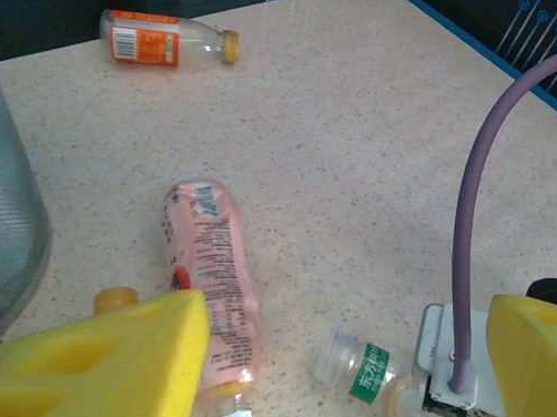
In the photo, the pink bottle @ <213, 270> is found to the left of the gripper.
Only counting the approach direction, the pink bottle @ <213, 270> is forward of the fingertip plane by 183 millimetres.
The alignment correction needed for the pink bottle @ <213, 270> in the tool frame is 101 millimetres left and 151 millimetres down.
